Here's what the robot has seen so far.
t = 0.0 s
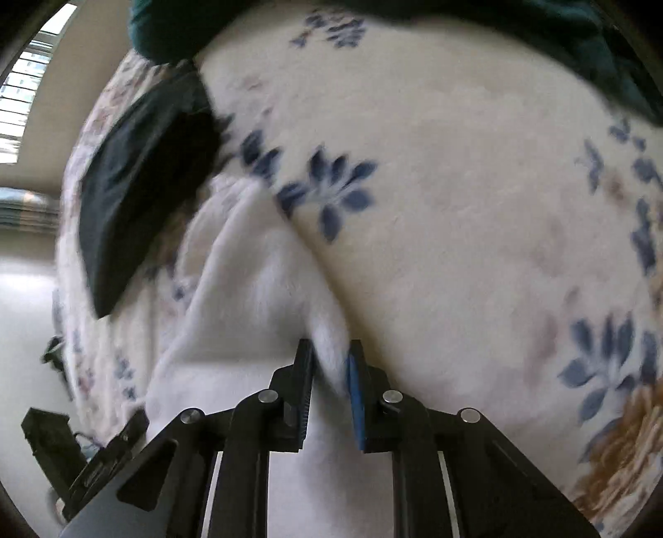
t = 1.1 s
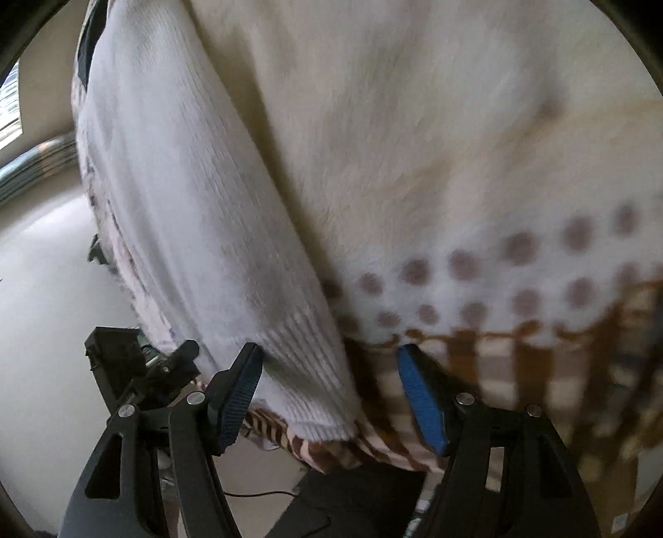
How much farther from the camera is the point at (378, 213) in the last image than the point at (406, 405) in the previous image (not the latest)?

1.0 in

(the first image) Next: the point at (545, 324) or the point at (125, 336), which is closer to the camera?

the point at (545, 324)

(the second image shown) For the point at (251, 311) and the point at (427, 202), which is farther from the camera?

the point at (251, 311)

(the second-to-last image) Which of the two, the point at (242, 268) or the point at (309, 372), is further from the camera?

the point at (242, 268)

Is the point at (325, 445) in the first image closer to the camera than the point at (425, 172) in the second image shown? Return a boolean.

false

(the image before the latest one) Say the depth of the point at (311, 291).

about 4.3 in

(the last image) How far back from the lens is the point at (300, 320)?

about 4.6 in

